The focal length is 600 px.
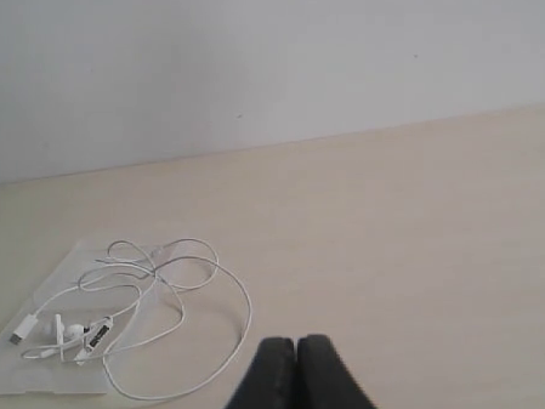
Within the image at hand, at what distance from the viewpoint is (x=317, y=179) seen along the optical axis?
2.058ft

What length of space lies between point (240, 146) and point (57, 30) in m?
0.242

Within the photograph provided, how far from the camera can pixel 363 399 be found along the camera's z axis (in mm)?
90

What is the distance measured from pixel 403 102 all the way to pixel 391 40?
2.91 inches

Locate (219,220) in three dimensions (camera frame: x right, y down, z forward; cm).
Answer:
(-5.3, 1.6, 59.1)

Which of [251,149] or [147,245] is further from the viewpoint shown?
[251,149]

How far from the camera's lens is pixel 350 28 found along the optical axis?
65.1cm

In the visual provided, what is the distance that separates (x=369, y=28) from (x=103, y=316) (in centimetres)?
40.3

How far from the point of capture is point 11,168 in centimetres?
78.9

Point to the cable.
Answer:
(98, 333)

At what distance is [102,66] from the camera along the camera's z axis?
2.304 feet

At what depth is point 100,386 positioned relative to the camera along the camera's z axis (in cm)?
41.3

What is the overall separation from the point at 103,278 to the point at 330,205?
0.716ft

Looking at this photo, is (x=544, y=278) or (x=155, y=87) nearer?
(x=544, y=278)

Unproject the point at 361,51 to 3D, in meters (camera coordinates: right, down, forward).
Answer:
(0.098, -0.169, 0.663)

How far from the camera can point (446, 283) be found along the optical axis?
0.438m

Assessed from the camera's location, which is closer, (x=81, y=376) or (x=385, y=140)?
(x=81, y=376)

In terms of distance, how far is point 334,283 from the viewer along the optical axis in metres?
0.464
